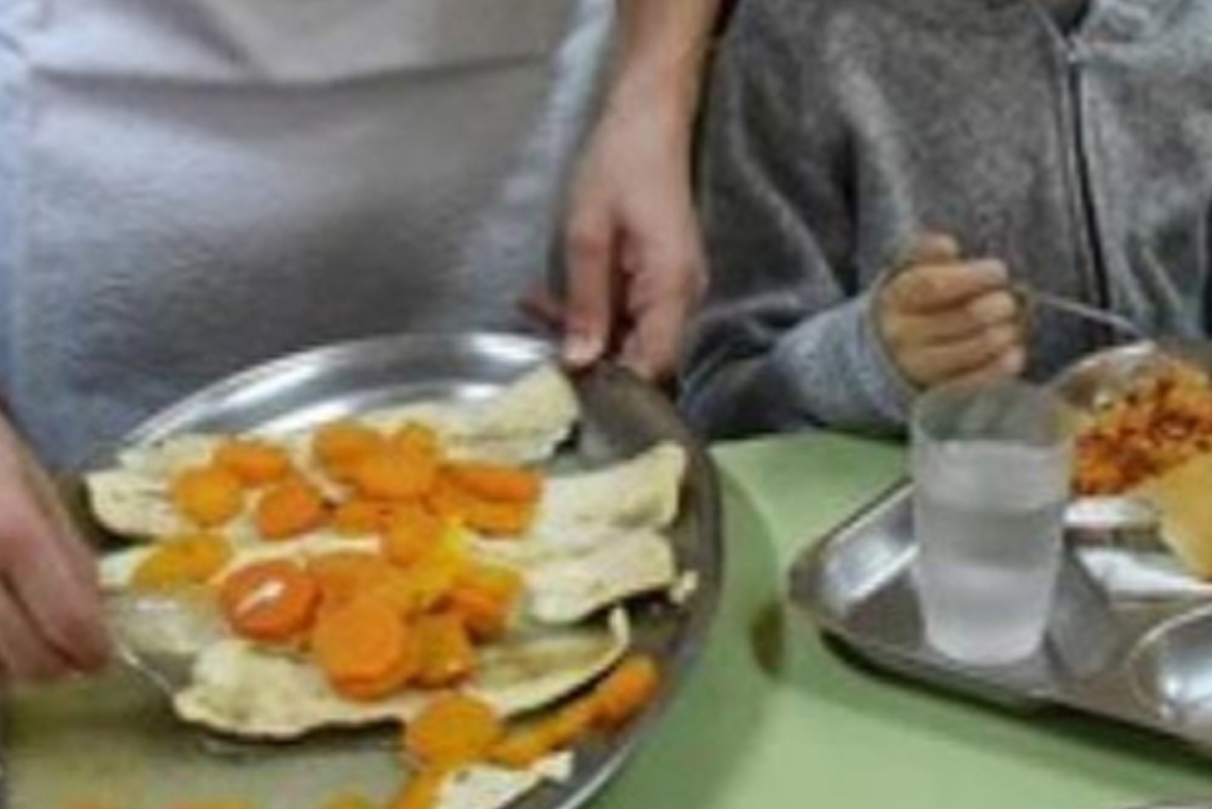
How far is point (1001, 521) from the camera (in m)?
1.098
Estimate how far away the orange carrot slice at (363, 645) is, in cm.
104.1
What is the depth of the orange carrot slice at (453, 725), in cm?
99.9
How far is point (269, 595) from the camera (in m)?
1.079
